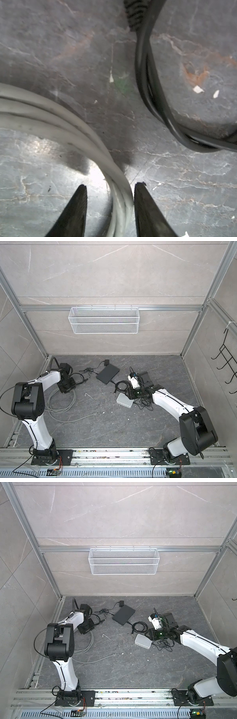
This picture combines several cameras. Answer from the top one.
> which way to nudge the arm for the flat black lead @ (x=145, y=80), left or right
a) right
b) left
a)
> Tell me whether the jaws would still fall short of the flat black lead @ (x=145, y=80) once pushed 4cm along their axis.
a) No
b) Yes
a)
